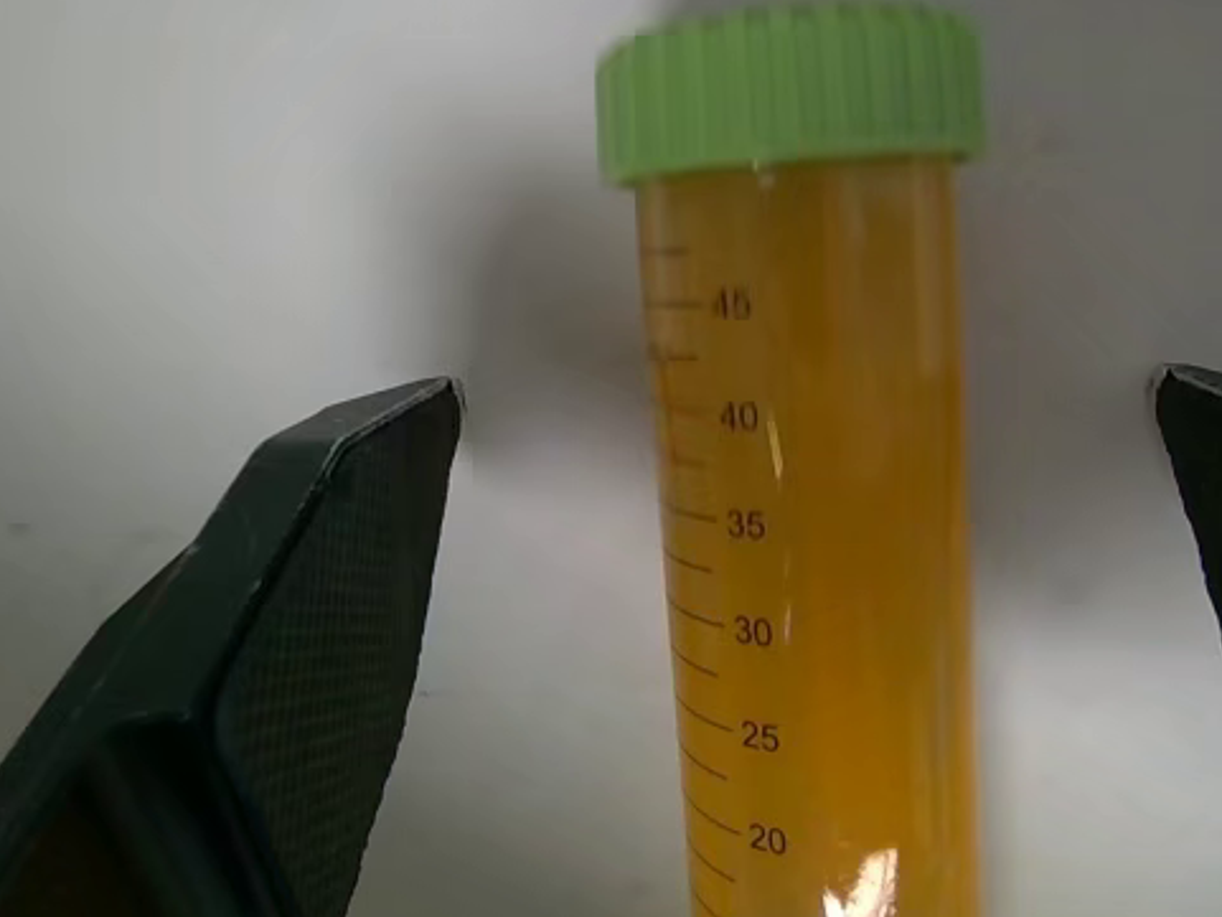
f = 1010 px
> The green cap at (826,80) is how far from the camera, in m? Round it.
About 0.08 m.
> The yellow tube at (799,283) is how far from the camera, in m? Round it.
About 0.08 m.
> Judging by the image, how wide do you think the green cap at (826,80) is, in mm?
I'd estimate 12 mm.
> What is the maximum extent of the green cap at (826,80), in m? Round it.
That's around 0.03 m.
